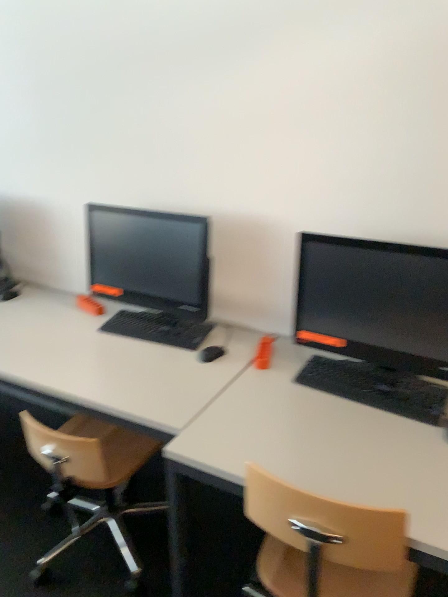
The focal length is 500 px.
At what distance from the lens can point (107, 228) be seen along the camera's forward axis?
202cm

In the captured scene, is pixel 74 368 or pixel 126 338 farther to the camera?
pixel 126 338

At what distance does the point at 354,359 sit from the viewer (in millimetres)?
1666

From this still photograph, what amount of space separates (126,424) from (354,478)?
0.89 m

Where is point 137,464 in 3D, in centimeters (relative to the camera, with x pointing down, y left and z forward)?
(60, 30, 174)

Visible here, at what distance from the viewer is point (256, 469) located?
1.15 meters

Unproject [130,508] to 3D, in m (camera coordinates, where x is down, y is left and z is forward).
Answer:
(0.85, 0.36, 1.95)

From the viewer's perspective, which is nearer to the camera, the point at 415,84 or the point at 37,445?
the point at 415,84

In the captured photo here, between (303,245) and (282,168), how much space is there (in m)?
0.29

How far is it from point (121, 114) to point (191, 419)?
4.31ft

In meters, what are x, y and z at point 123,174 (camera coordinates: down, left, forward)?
(-0.51, 0.43, 2.15)

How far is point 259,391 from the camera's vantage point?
1.54 metres

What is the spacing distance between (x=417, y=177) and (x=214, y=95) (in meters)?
0.78

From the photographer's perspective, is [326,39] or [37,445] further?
[37,445]

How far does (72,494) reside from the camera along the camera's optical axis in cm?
209

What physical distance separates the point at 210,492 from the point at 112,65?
1760mm

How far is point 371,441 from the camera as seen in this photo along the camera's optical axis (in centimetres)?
130

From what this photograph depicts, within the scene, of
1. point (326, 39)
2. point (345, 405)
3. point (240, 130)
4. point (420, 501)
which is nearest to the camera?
point (420, 501)

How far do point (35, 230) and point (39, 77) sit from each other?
29.1 inches

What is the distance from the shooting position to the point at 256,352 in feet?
5.85

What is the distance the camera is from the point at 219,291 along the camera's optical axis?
80.4 inches

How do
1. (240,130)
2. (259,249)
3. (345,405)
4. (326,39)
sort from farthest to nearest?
(259,249), (240,130), (326,39), (345,405)

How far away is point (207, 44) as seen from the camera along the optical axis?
1776 millimetres
